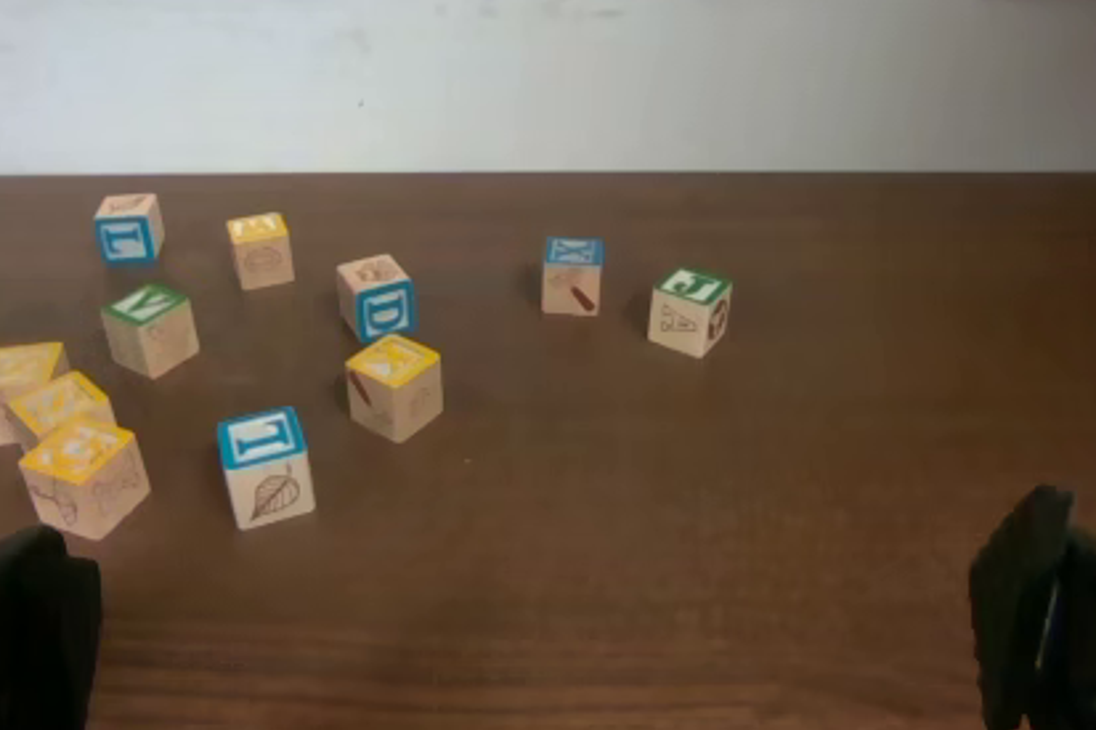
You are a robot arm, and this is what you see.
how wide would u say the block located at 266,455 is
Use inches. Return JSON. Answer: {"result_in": 1.2}
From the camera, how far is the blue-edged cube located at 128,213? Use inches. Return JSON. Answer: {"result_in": 19.5}
